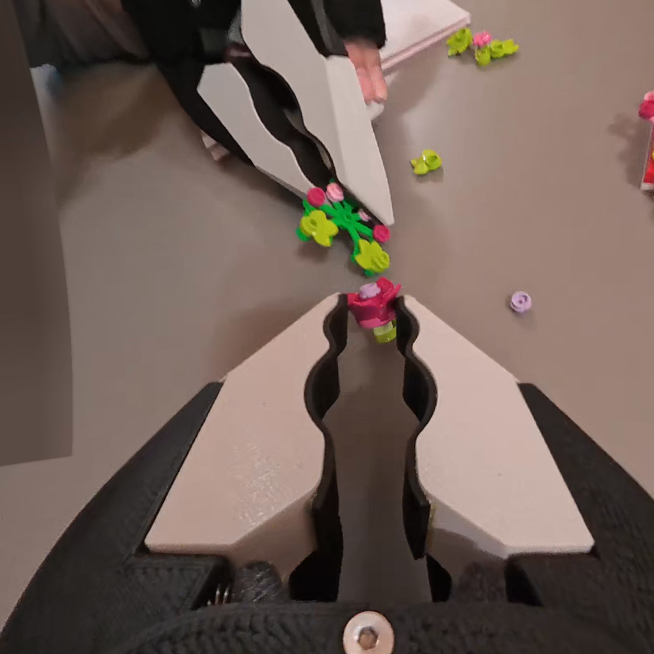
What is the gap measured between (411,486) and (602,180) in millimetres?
169

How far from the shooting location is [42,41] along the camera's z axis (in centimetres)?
35.5

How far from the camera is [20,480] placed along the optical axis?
7.96 inches

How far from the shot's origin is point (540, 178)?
18.4 centimetres

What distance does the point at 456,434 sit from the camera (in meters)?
0.080

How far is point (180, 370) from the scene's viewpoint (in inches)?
7.93

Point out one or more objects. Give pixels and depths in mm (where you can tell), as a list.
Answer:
- green sprig (345, 229)
- loose lilac stud (520, 302): 159 mm

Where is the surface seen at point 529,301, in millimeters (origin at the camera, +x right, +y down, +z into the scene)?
(76, -9, 155)

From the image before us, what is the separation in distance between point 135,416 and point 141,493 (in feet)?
0.440

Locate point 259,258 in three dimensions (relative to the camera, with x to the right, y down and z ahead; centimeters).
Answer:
(-3.1, -3.3, 21.8)

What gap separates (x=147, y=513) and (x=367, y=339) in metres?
0.117

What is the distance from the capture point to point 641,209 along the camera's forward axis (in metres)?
0.161

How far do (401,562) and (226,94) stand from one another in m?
0.196

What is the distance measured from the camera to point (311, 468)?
2.99 inches

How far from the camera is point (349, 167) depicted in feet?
0.569

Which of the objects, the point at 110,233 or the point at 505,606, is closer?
the point at 505,606
